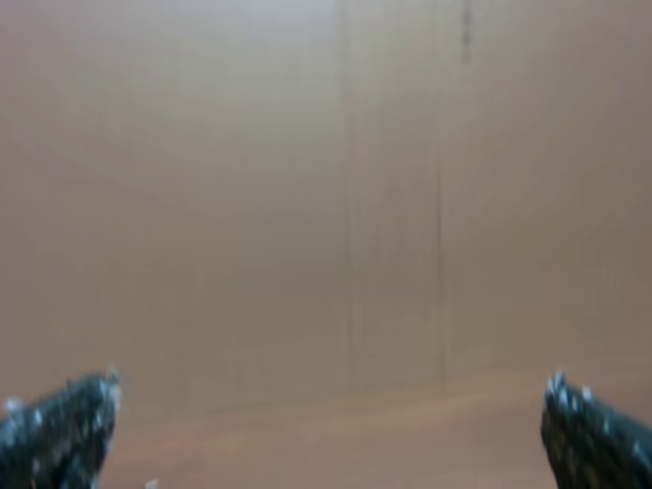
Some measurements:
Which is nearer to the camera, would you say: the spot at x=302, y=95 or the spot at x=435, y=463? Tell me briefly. the spot at x=435, y=463
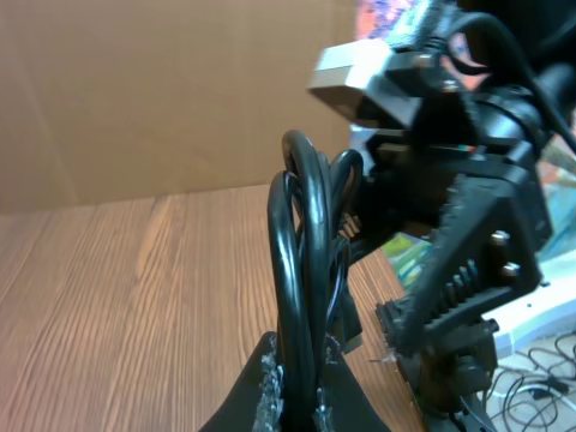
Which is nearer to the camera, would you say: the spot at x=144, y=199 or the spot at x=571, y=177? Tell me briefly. the spot at x=144, y=199
